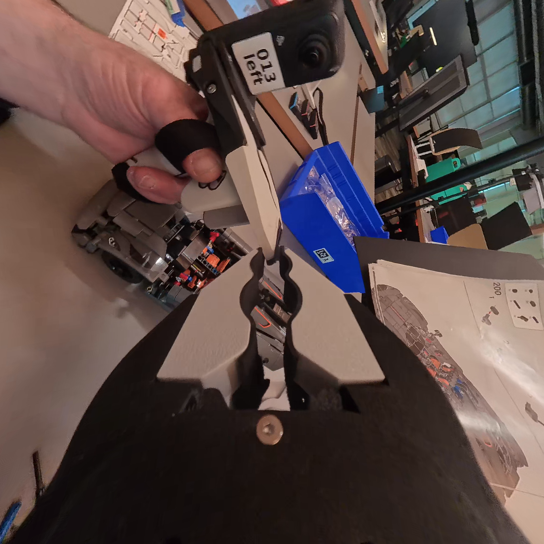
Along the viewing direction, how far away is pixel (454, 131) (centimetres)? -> Depth: 243.2 centimeters.
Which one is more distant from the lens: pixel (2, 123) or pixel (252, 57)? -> The more distant is pixel (2, 123).
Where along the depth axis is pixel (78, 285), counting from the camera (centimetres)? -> Somewhere near 21.8 centimeters.
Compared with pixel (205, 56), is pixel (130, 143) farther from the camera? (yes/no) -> Yes
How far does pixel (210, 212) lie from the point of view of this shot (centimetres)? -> About 17.9 centimeters.
